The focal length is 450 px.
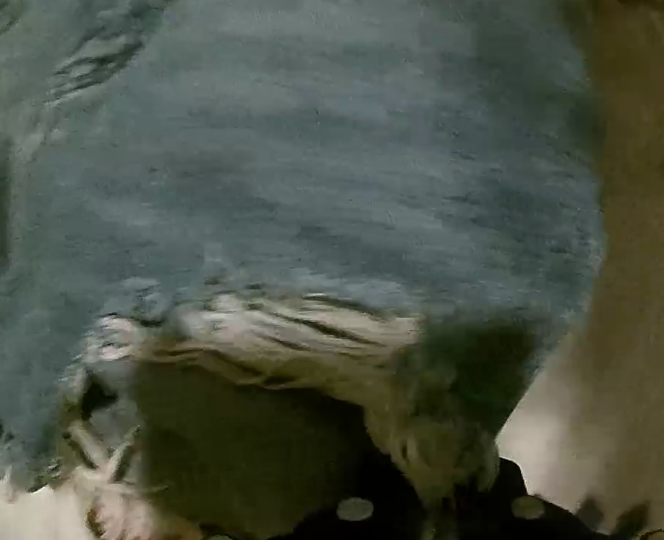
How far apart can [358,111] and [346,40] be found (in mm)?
28

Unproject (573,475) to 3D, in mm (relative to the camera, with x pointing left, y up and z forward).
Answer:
(-90, -80, 139)

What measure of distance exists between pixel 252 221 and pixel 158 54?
0.284 ft

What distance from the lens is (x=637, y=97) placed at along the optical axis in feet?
0.48

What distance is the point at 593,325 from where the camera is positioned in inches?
5.66

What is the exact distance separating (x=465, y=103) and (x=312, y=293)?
76 millimetres

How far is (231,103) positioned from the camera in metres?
0.14

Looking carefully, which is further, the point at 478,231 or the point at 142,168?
the point at 142,168

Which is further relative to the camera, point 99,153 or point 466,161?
point 99,153

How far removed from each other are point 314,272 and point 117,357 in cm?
7.6

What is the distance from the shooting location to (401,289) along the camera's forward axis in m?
0.12

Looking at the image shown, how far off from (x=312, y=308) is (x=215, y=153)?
60mm

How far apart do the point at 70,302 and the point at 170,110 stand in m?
0.08

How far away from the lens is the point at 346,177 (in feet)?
0.43

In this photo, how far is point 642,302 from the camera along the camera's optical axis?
5.49 inches

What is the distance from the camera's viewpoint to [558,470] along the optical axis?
0.14m

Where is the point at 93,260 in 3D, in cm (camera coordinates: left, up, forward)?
(8.8, 0.5, 14.5)

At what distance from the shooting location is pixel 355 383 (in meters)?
0.12

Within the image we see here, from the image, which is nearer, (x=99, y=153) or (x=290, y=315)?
(x=290, y=315)

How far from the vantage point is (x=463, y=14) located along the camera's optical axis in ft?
0.44

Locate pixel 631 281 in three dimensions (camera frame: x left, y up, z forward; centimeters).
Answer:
(-11.3, -0.3, 14.1)
